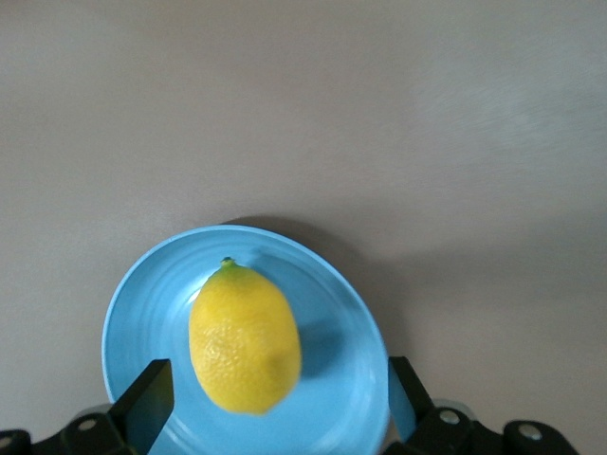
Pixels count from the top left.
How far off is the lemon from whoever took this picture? 18.8 centimeters
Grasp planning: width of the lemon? 5.9 centimeters
